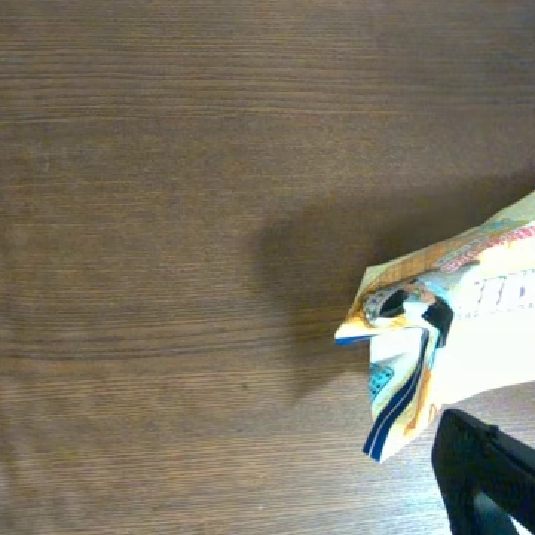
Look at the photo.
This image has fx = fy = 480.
What is the fingertip distance to the snack bag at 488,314?
[A] 18.4 centimetres
[B] 26.9 centimetres
Answer: [B]
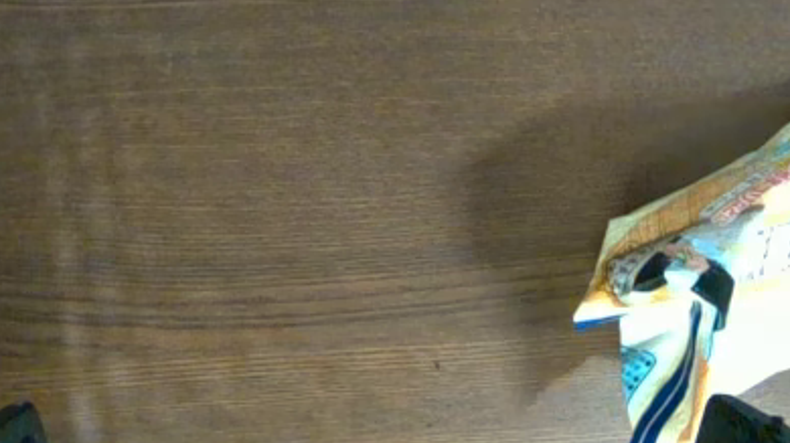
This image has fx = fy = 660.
What is the fingertip distance to the snack bag at 776,270?
[A] 27.3 centimetres
[B] 2.7 centimetres
[C] 5.9 centimetres
[D] 12.7 centimetres
Answer: [A]
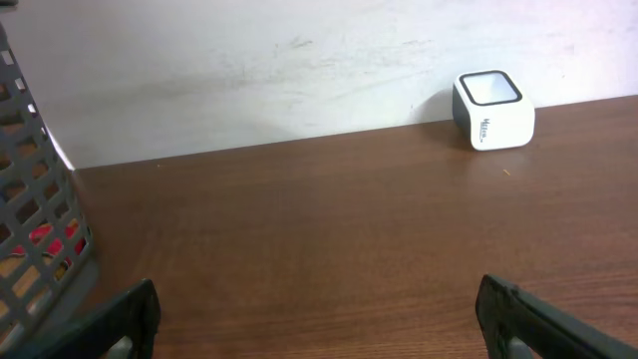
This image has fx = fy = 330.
What is the fingertip distance to the grey basket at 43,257?
[A] 3.3 centimetres
[B] 7.1 centimetres
[C] 15.3 centimetres
[D] 33.1 centimetres
Answer: [D]
